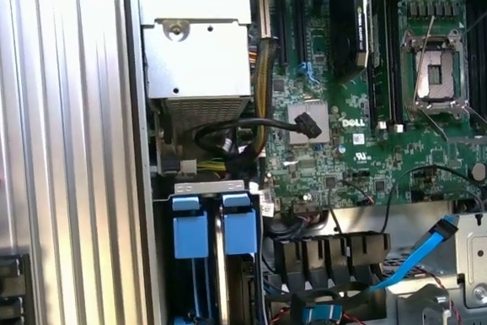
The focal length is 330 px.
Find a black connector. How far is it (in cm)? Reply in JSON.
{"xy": [304, 121], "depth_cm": 28.6}
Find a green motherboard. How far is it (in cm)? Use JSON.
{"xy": [375, 139], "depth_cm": 37.2}
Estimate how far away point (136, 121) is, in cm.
19.2
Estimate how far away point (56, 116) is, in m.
0.35
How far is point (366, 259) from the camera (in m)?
0.29
